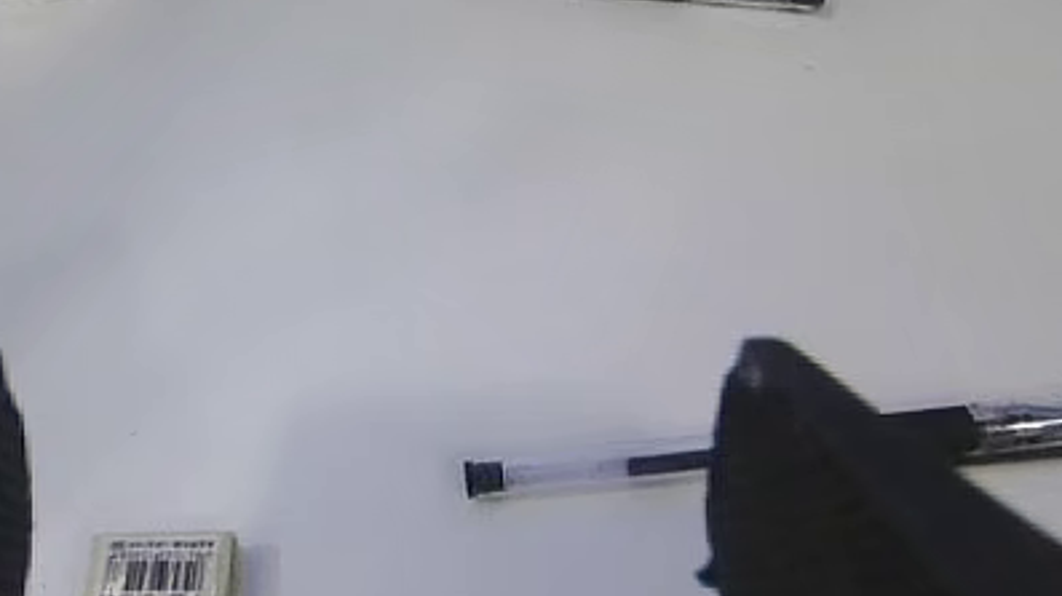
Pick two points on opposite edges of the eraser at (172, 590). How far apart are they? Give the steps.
Actual span ≈ 3.4 cm
Edge pixels: (84, 590), (242, 590)
Span in pixels = 242 - 84 = 158 px
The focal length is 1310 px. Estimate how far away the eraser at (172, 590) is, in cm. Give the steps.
Depth = focal length × actual span / span in pixels = 1310 × 3.4 / 158 = 28.2 cm
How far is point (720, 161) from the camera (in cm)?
35.3
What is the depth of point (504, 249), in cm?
34.4
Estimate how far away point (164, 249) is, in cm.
35.8
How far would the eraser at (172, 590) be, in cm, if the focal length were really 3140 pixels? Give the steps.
Depth = focal length × actual span / span in pixels = 3140 × 3.4 / 158 = 67.6 cm
